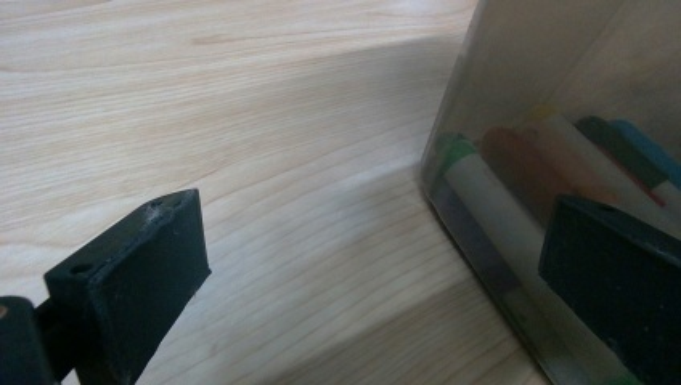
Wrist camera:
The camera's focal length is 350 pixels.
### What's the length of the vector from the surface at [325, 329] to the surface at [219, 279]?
approx. 4.3 cm

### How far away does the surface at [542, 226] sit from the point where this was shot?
approx. 9.6 cm

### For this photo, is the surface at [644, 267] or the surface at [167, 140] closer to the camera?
the surface at [644, 267]

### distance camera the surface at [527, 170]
approx. 9.6 cm

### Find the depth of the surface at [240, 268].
approx. 13.2 cm

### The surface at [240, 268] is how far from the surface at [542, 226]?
approx. 10.2 cm

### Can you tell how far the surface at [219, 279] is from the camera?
approx. 12.9 cm

